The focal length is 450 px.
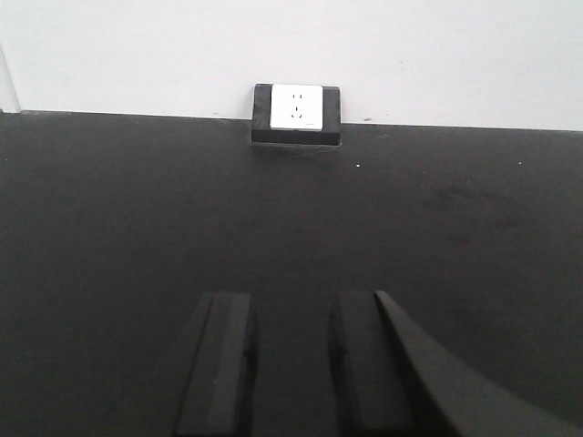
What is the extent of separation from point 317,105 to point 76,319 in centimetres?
49.0

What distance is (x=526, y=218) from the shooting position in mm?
596

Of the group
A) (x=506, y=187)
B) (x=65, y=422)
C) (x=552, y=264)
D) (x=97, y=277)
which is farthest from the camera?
(x=506, y=187)

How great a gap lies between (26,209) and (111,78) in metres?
0.307

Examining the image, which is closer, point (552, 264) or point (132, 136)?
point (552, 264)

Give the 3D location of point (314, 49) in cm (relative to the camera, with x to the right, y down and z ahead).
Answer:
(3.9, -25.3, 75.1)

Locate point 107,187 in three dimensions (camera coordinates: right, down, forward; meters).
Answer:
(-0.252, -0.020, 0.623)

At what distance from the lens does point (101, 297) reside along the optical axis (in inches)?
18.03

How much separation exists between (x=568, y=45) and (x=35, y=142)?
0.873 metres

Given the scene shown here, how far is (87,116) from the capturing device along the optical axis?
2.644ft

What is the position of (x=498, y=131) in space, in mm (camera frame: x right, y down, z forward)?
(371, -125, 812)

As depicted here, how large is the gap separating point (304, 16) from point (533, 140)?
1.457ft

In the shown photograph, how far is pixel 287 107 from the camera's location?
751 mm

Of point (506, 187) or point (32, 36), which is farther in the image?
point (32, 36)

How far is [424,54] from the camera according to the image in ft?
2.471

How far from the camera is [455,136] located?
792 millimetres

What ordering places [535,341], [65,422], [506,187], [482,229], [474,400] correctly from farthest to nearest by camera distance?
[506,187], [482,229], [535,341], [65,422], [474,400]

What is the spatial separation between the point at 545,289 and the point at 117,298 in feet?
1.477

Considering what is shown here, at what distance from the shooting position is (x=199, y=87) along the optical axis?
2.598 feet

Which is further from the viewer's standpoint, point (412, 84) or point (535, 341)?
point (412, 84)

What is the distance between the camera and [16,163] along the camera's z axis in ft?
2.183

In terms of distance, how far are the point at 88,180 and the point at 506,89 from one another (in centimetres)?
69.2

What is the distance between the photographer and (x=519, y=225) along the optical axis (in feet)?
1.911
